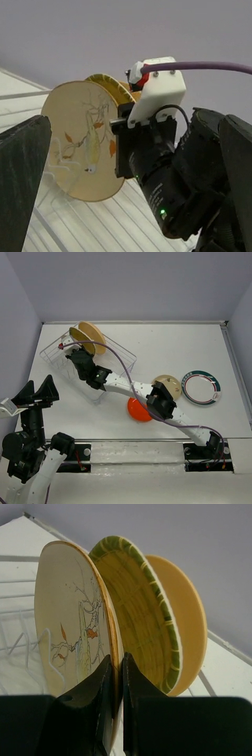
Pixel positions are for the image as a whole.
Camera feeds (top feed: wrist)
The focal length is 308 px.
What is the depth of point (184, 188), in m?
0.28
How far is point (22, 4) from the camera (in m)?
0.71
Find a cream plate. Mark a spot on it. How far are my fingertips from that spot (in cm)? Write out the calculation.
Where the fingertips would meet: at (134, 121), depth ≈ 14.9 cm
Cream plate: at (84, 140), depth ≈ 49.6 cm
Ahead = object depth − fingertip depth = 49.6 − 14.9 = 34.7 cm
Right of the fingertips ≈ -9.5 cm
Down from the fingertips ≈ 6.8 cm
Distance = √(ahead² + right² + down²) = √(34.7² + (-9.5)² + 6.8²) = 36.6 cm
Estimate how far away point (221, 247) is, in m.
0.25
